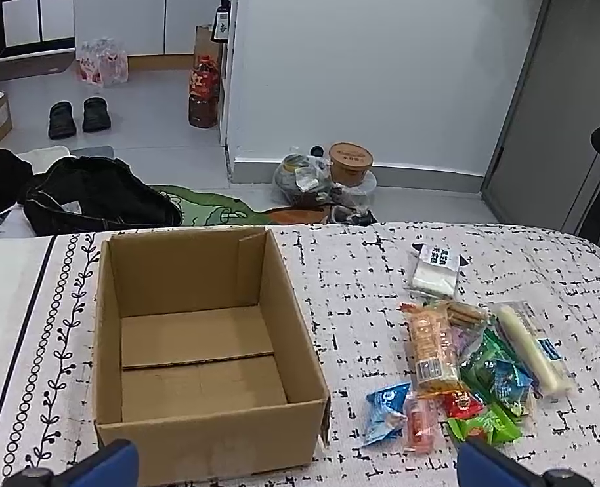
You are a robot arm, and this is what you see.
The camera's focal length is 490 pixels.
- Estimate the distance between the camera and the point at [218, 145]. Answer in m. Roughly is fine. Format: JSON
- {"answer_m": 1.8}
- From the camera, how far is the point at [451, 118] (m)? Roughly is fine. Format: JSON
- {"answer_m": 1.6}
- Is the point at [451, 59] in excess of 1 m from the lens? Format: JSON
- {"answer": true}
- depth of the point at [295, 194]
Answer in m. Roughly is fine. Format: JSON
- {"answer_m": 1.5}
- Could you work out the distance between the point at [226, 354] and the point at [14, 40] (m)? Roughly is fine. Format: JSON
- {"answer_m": 3.2}
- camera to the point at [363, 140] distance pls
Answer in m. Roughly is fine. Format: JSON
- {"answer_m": 1.6}
